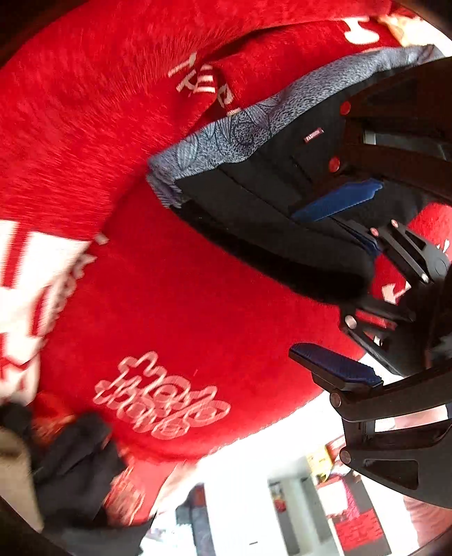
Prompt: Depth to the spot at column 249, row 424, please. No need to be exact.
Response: approximately 325 mm

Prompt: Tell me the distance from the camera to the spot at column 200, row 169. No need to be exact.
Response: approximately 160 mm

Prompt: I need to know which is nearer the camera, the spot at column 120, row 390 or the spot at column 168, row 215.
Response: the spot at column 168, row 215

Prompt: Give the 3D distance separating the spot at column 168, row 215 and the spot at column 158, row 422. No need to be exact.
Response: approximately 327 mm

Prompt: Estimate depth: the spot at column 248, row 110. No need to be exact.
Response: approximately 143 mm

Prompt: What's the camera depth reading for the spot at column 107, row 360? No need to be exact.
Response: approximately 233 mm

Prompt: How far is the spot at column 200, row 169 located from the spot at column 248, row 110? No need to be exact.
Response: approximately 70 mm

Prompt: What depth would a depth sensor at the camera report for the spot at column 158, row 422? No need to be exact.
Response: approximately 292 mm

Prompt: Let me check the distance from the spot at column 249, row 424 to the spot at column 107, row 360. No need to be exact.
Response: approximately 262 mm

